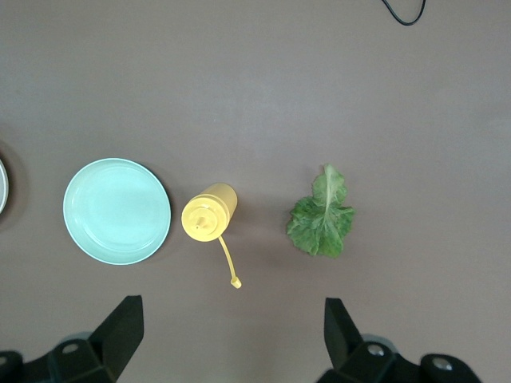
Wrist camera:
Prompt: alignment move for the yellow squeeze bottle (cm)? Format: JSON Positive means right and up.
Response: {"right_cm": -5.4, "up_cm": 0.1}

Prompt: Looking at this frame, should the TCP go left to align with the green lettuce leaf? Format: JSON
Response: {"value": false}

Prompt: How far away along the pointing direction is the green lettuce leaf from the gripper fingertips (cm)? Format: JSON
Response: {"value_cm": 39.6}

